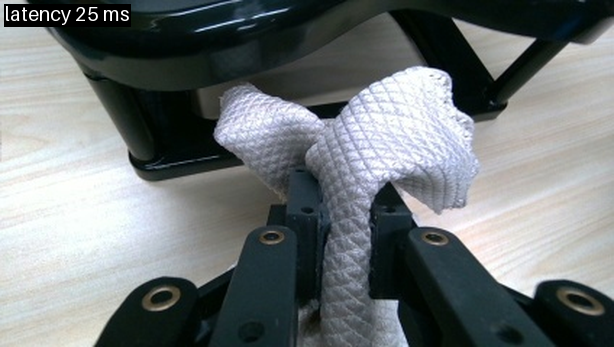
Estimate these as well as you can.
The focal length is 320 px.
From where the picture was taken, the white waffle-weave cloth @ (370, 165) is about 0.083 m away.
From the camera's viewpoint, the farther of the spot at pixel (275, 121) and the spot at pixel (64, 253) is the spot at pixel (64, 253).
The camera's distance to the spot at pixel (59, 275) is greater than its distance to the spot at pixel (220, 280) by 0.084 m.
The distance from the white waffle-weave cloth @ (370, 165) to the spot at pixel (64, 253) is 0.166 m.
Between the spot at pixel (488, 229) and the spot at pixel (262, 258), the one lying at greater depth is the spot at pixel (488, 229).
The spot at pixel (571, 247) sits 0.207 m from the camera.
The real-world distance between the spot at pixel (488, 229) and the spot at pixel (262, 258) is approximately 0.190 m.
